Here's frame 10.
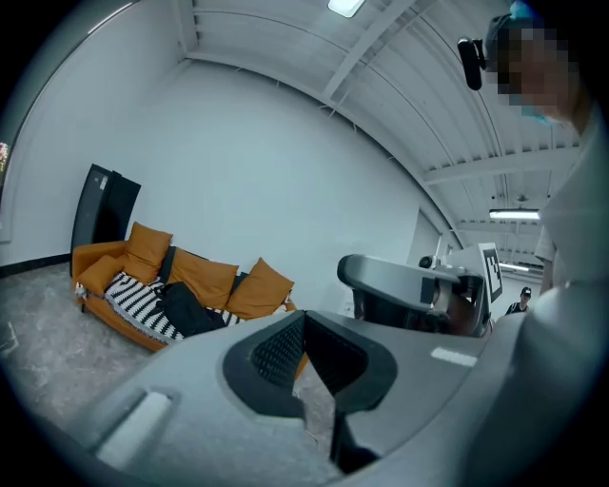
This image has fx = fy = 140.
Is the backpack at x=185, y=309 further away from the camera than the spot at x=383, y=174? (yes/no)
No
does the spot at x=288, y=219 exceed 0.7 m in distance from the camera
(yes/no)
Yes
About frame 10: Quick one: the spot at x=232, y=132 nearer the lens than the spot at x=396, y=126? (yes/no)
Yes
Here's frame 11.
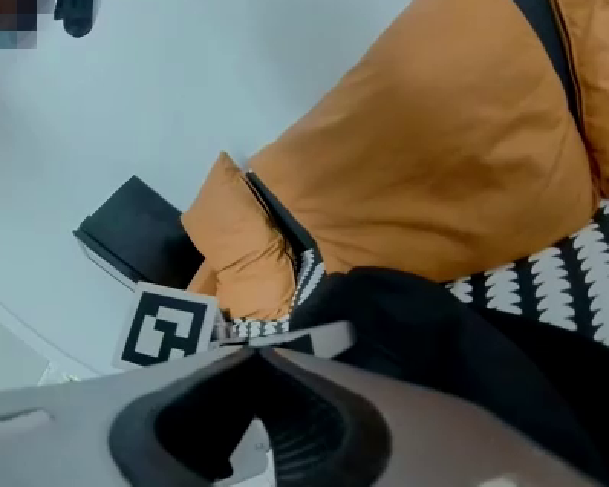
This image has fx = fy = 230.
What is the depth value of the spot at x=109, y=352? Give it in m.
1.03 m
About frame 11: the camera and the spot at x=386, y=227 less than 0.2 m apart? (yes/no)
No
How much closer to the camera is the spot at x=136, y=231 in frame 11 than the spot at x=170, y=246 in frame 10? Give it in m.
0.17 m
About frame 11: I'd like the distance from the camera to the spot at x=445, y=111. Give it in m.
0.23 m
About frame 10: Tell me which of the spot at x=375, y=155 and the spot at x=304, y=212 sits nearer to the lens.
The spot at x=304, y=212
